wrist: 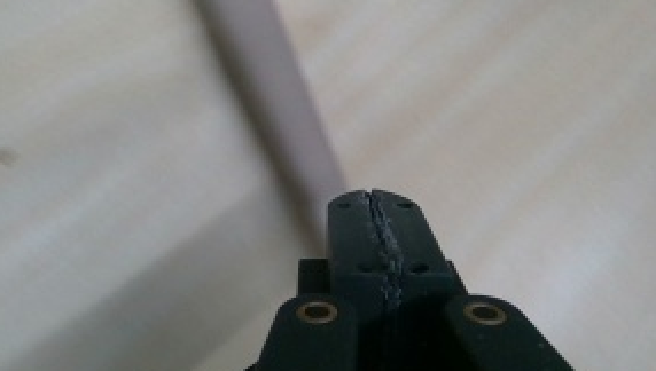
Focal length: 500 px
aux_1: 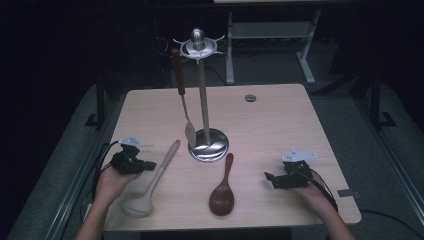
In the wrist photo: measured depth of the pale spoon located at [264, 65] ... 17 cm
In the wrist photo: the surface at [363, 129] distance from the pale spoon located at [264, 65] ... 4 cm
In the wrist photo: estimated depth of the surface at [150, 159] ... 15 cm
